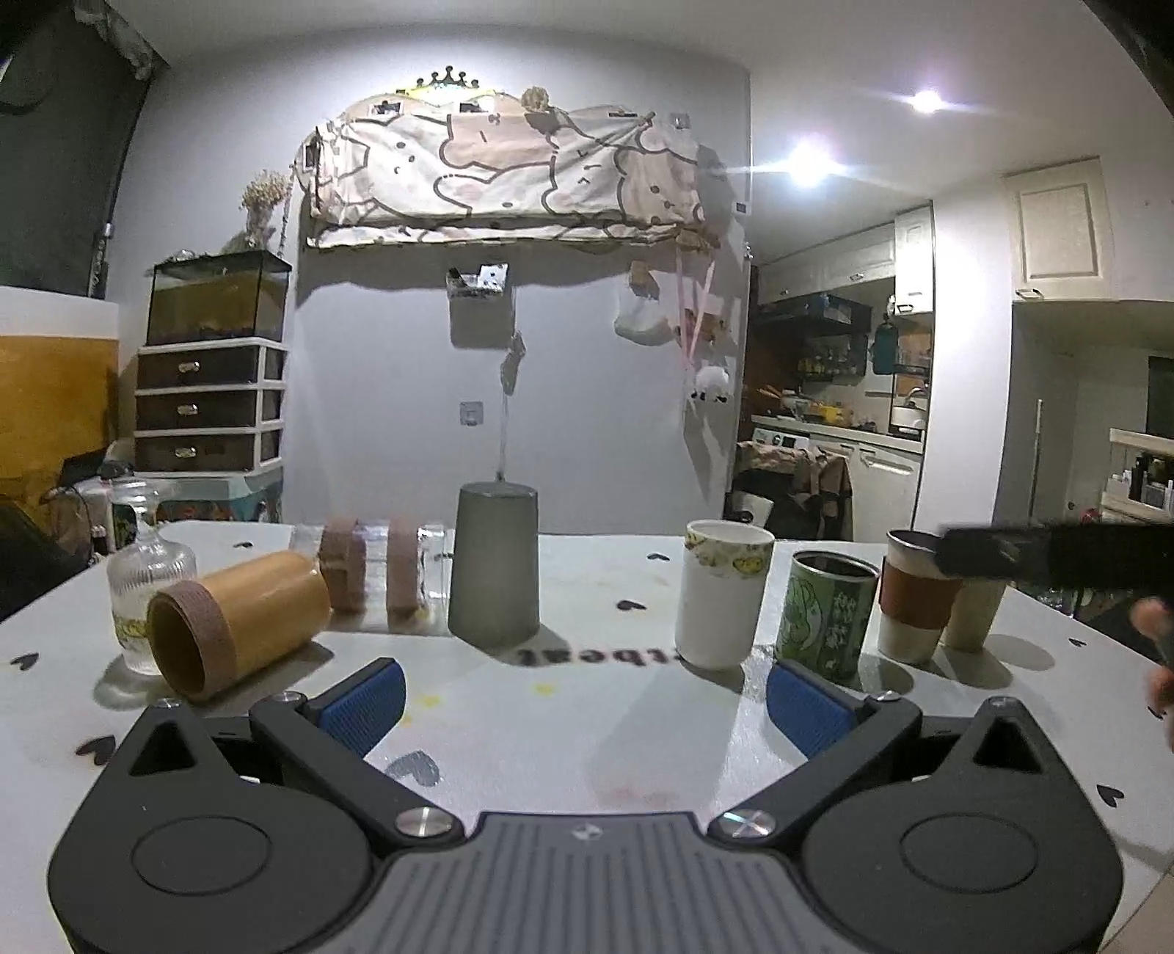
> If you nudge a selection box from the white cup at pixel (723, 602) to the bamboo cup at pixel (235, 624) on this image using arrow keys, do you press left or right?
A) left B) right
A
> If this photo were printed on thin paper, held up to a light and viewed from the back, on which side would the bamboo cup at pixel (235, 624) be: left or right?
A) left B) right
B
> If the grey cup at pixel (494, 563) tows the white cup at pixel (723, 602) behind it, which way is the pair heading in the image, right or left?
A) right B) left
B
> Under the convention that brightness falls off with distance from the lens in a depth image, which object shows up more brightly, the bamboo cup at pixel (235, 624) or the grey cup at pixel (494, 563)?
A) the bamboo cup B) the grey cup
A
